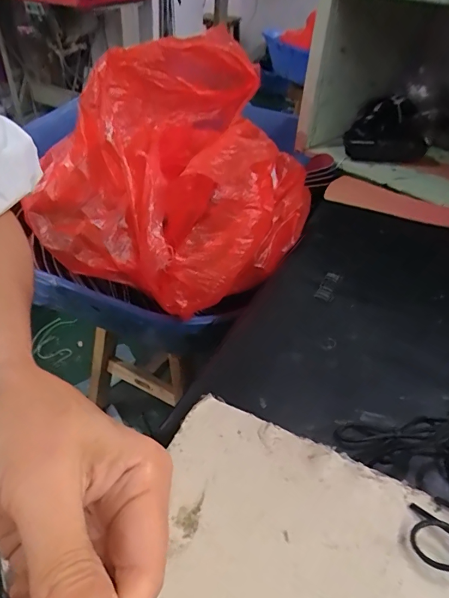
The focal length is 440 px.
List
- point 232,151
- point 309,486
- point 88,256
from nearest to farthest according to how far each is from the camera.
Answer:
point 309,486 < point 232,151 < point 88,256

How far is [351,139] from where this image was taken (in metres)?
0.677

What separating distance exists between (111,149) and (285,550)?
392 mm

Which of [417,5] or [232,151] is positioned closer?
[232,151]

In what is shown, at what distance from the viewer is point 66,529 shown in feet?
0.417

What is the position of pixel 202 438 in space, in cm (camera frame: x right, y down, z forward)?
(-1.2, 7.9, 24.6)

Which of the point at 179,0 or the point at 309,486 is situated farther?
the point at 179,0

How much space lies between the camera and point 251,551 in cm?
20.5

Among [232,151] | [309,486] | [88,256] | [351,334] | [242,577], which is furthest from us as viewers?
[88,256]

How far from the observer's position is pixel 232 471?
234 millimetres

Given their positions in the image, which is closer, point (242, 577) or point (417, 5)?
point (242, 577)

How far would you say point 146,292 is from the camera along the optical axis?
472 mm

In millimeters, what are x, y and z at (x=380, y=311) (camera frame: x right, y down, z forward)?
(135, 11, 380)

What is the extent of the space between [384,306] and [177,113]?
0.314 m

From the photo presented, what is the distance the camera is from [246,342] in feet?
1.178

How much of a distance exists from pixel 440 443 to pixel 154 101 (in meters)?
0.442

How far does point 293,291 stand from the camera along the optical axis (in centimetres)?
41.0

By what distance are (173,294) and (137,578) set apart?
29.9 centimetres

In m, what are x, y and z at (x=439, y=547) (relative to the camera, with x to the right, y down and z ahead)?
(0.105, 0.122, 0.214)

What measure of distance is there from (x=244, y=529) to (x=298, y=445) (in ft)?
0.188

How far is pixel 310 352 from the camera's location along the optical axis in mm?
340

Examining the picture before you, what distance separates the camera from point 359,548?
20.8 cm

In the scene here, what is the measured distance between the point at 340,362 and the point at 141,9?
82.06 inches
